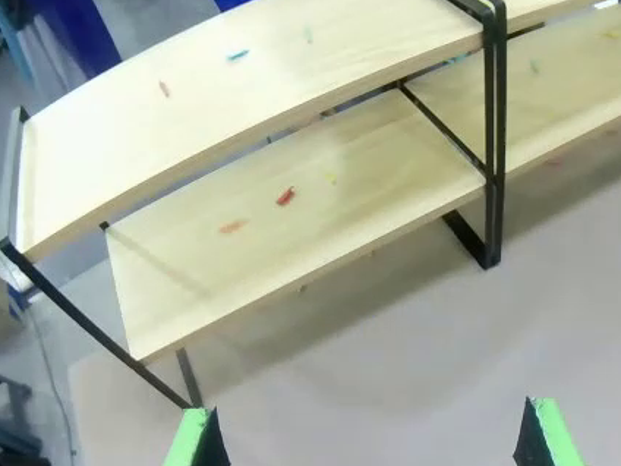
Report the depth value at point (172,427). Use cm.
61.8
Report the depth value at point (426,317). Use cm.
62.3
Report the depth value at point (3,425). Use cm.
145.1
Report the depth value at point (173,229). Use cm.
59.4
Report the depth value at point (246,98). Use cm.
39.6
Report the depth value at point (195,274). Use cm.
54.3
